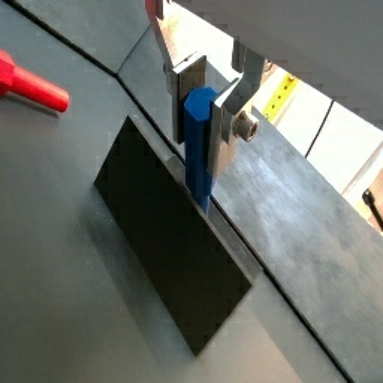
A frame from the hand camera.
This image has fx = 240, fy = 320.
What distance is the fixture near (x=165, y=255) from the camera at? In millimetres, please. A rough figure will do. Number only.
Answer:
150
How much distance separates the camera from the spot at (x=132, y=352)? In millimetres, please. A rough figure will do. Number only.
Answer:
111
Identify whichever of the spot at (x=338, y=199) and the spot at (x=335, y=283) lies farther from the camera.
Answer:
spot at (x=338, y=199)
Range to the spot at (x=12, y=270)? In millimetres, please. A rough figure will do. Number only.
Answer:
96
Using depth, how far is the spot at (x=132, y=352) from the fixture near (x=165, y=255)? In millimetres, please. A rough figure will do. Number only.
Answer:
49
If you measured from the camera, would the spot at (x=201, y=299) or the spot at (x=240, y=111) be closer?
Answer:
spot at (x=240, y=111)
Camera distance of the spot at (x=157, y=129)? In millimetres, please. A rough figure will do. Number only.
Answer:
438
